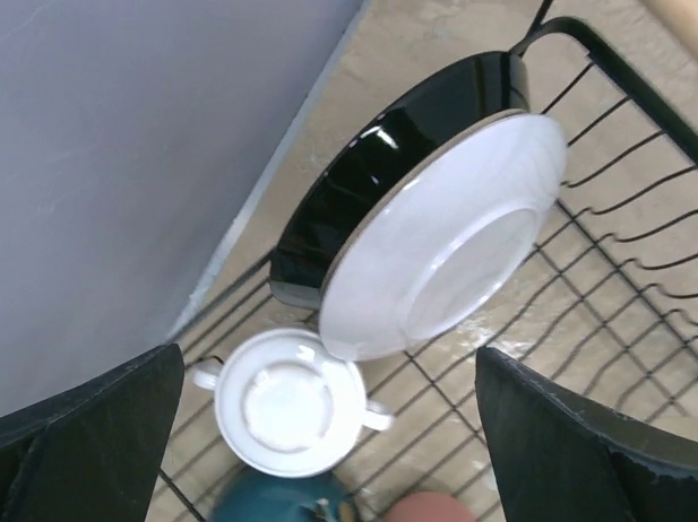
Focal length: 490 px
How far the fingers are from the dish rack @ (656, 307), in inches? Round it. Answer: Close to 14 inches.
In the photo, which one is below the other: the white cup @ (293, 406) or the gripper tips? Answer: The white cup @ (293, 406) appears below the gripper tips in the photo.
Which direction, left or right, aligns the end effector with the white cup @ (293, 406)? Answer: Should be left.
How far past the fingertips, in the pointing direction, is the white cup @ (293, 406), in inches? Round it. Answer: Approx. 3 inches.
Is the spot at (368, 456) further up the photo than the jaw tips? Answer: No.
